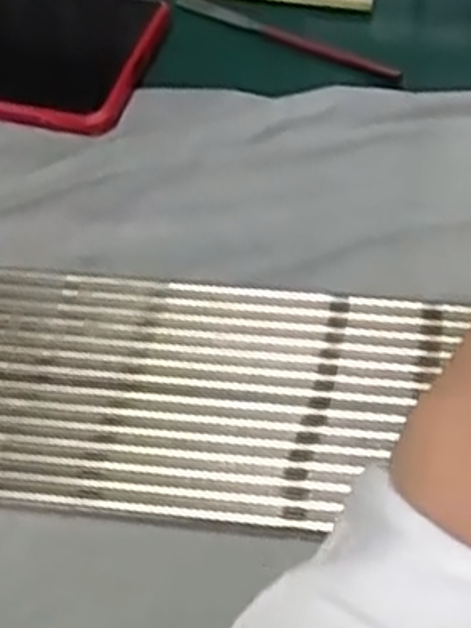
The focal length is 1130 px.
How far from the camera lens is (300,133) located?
413mm

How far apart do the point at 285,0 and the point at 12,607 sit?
0.269 meters

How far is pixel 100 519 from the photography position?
0.337 meters

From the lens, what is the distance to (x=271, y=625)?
0.914 ft

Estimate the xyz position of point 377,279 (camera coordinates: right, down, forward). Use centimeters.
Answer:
(4.7, -1.1, 37.2)

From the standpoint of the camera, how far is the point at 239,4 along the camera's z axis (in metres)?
0.473

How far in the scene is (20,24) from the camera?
575mm

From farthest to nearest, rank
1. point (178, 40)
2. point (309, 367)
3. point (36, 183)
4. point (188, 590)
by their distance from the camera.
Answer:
point (178, 40) → point (36, 183) → point (309, 367) → point (188, 590)

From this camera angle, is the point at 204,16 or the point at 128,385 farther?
the point at 204,16

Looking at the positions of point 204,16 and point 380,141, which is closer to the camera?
point 380,141

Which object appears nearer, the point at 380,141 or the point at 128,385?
the point at 128,385

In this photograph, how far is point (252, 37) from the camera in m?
0.465

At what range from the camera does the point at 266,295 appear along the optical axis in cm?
37.3

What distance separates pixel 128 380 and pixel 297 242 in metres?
0.075

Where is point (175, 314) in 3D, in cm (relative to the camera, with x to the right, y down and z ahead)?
(-1.9, 0.0, 37.5)

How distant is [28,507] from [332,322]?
0.107 meters

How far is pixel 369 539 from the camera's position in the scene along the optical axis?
26.9 centimetres

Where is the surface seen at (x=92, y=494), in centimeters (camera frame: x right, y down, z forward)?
(-4.1, 5.1, 34.1)

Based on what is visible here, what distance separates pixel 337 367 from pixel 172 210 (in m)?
0.085

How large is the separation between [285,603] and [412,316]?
0.384 feet

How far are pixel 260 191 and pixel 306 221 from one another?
0.021 meters

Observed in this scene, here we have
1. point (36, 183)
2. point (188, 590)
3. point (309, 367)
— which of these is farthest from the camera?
point (36, 183)

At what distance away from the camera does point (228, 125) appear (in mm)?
420
